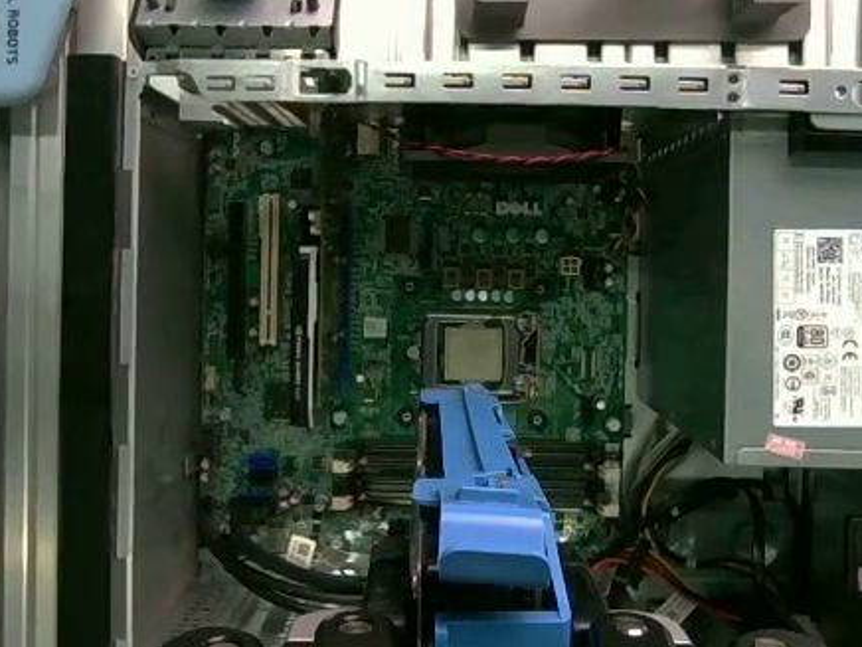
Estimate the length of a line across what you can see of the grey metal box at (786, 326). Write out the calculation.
Real size: about 12.4 cm
Opposite edges: (783, 461), (792, 145)
Size in pixels = sqrt((792 - 783)^2 + (461 - 145)^2) = 316 px
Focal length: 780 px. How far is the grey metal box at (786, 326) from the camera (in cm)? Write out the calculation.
Depth = focal length * real size / size in pixels = 780 * 12.4 / 316 = 30.6 cm
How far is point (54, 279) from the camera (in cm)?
47.2
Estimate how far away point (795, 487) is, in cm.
45.4
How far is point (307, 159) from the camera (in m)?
0.45
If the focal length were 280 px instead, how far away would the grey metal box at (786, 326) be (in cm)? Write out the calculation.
Depth = focal length * real size / size in pixels = 280 * 12.4 / 316 = 11.0 cm
